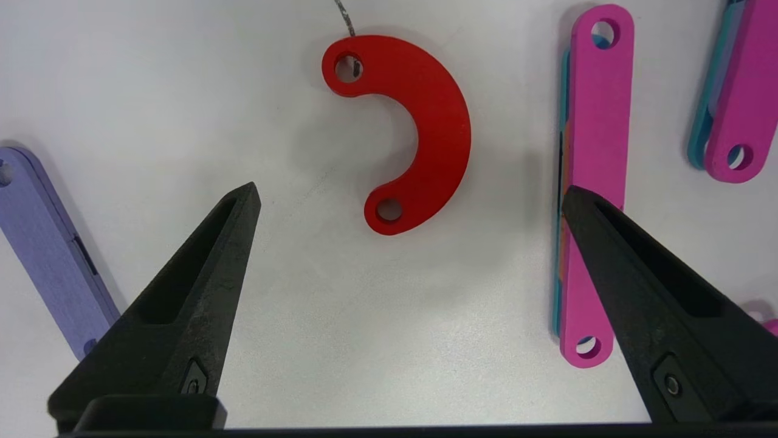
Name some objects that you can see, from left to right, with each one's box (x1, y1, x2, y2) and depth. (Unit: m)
- purple flat bar: [0, 141, 120, 360], 0.136 m
- red curved piece: [322, 35, 471, 235], 0.131 m
- pink flat bar: [560, 5, 634, 368], 0.129 m
- pink flat bar: [704, 0, 778, 183], 0.132 m

